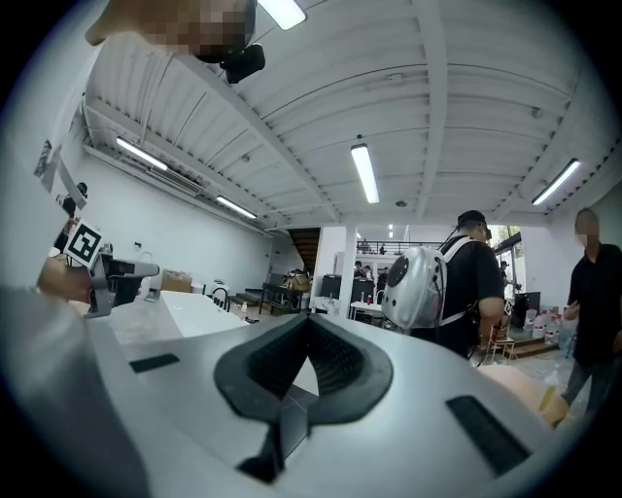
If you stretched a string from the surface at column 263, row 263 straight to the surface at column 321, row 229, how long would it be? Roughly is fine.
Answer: 2.7 metres.
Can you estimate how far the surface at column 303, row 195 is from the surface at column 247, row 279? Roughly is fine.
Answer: 3.5 metres.
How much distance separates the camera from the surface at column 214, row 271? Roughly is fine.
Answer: 3.8 metres.
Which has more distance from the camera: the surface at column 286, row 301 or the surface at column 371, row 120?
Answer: The surface at column 286, row 301.
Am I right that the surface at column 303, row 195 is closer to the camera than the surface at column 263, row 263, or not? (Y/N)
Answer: Y.
